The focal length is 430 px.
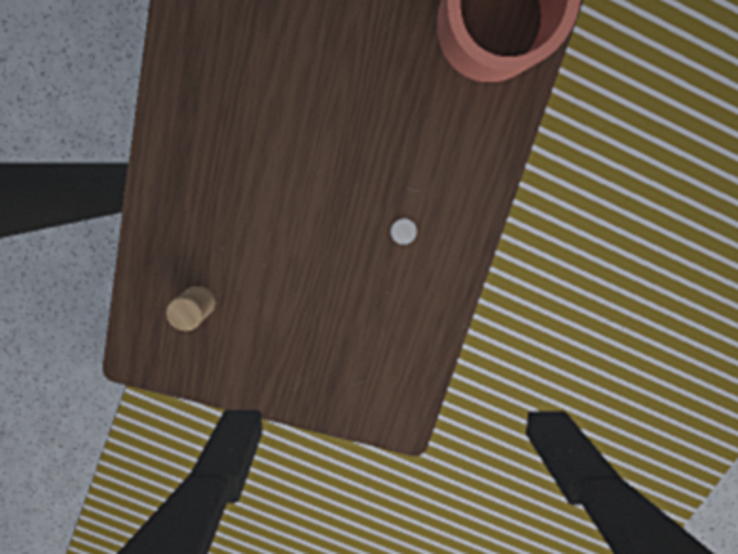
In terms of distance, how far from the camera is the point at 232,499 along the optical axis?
0.095 meters

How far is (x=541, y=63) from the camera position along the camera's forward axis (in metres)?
0.357

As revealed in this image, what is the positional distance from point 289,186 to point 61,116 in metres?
1.192

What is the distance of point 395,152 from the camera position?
374 millimetres

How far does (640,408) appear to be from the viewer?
445mm

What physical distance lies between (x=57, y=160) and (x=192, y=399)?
1.157m

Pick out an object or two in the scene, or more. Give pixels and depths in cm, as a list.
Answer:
- cylinder (190, 308): 37.0 cm
- coin (403, 232): 39.1 cm

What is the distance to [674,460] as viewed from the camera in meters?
0.461

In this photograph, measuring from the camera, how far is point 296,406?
440mm

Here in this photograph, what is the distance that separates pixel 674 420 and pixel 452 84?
0.398 m

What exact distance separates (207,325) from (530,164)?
0.338m

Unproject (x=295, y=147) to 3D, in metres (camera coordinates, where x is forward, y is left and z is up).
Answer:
(0.372, 0.067, 0.116)

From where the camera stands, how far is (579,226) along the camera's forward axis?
39.5 cm

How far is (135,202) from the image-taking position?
1.254ft

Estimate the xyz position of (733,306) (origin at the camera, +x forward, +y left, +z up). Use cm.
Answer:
(41.7, -34.0, -2.7)
